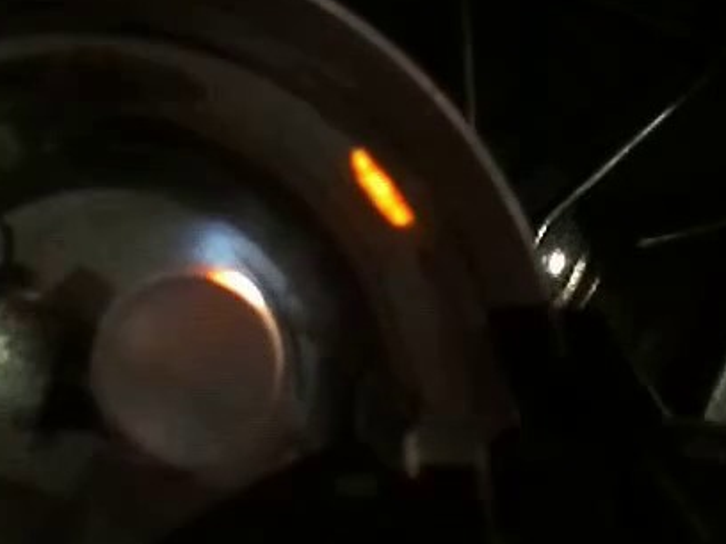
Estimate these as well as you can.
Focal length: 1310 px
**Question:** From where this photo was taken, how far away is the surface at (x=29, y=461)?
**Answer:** roughly 0.207 m

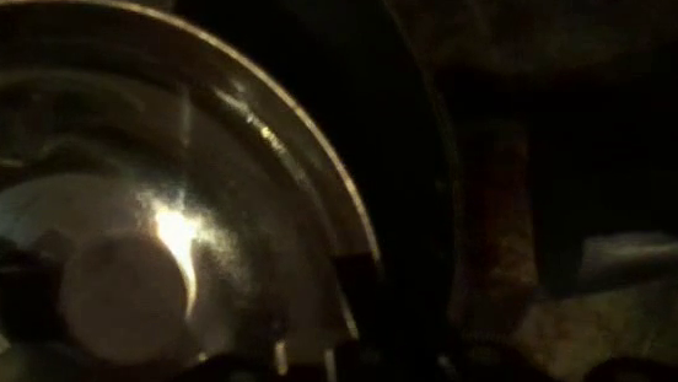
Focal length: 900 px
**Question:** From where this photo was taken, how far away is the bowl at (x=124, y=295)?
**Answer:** roughly 0.214 m

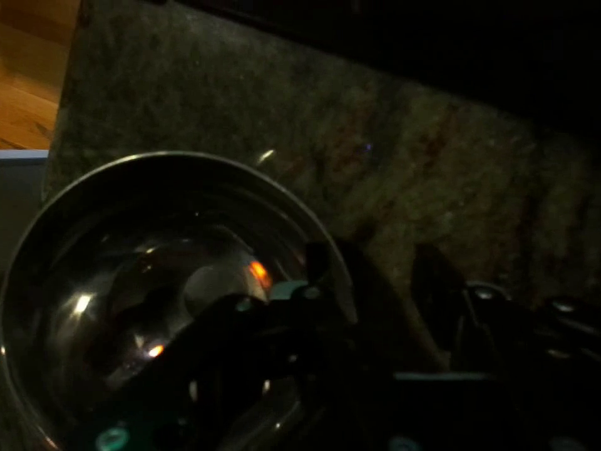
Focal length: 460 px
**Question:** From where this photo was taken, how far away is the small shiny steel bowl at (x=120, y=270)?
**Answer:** roughly 0.196 m

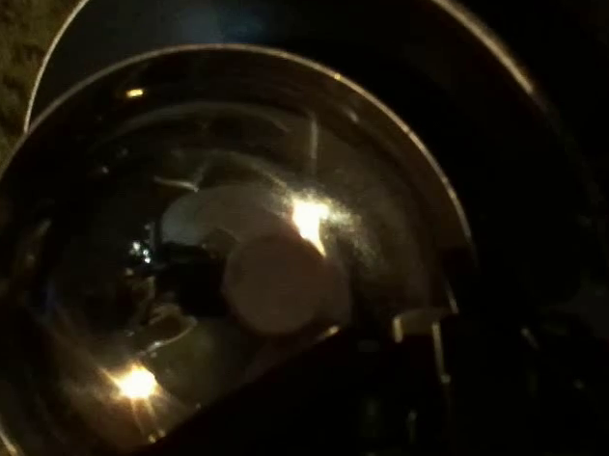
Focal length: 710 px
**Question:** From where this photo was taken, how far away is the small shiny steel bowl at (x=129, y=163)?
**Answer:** roughly 0.203 m

